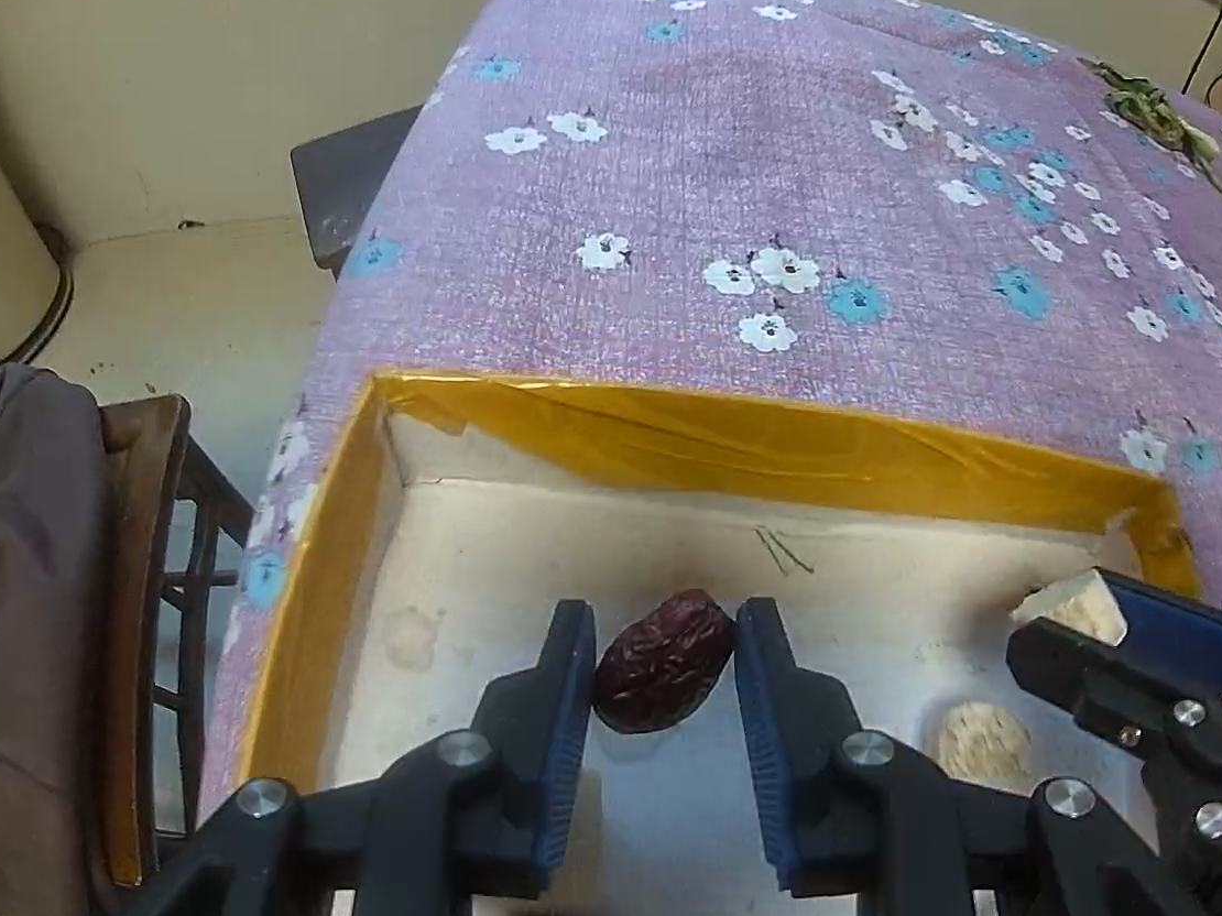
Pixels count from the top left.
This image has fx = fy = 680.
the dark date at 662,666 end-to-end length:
3.0cm
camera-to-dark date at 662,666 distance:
11.6cm
